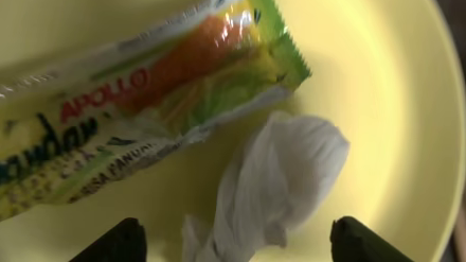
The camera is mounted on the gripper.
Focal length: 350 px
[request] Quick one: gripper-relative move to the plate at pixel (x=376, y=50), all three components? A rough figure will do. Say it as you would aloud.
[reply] fifty-six millimetres to the right, thirty-five millimetres up, sixty-one millimetres forward
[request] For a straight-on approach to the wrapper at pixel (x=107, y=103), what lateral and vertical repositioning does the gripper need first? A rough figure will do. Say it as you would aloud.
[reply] forty-three millimetres to the left, twenty-three millimetres up
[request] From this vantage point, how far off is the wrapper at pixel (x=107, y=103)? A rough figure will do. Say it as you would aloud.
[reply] one hundred nineteen millimetres
